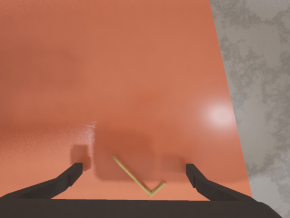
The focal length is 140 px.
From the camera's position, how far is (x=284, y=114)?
0.13 m

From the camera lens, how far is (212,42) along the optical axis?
123 millimetres

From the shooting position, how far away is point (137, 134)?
0.427 ft

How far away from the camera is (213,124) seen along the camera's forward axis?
0.13m

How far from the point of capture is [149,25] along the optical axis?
4.82 inches

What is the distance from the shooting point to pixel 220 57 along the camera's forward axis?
0.12 meters

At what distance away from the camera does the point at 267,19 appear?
0.400 feet

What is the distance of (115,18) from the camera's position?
12.2cm
